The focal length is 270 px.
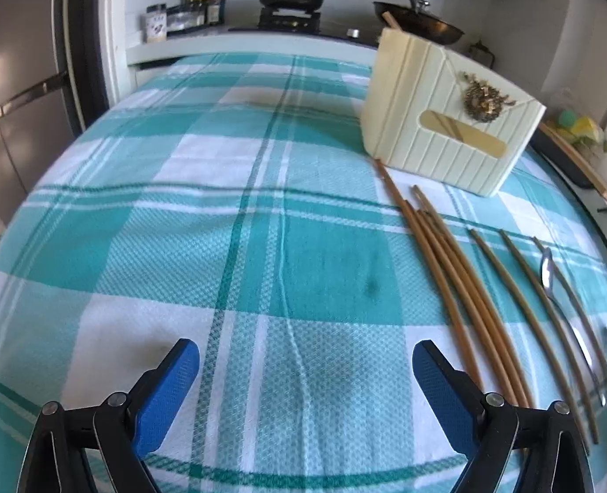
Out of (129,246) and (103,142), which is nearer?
(129,246)

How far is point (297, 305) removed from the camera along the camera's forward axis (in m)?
0.137

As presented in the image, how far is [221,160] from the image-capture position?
21.1 cm

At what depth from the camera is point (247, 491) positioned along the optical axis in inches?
2.94

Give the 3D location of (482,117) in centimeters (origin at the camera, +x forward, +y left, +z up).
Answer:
(17.7, -15.2, 11.4)

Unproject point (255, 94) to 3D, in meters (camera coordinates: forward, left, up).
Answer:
(0.324, 0.064, 0.207)

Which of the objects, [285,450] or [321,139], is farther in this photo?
[321,139]

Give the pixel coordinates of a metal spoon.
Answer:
[548, 270]

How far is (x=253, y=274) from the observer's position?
14.4cm

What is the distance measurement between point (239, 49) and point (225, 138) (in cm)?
45.3

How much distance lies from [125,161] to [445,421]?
28.6 cm

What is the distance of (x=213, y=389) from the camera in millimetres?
103

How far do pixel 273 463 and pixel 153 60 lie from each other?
77.9 cm

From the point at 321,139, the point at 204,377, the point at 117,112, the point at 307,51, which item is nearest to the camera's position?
the point at 204,377

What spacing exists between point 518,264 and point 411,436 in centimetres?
18.0

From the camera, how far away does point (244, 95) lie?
0.319 metres

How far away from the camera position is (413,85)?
17.7cm

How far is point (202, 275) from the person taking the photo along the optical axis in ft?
0.457
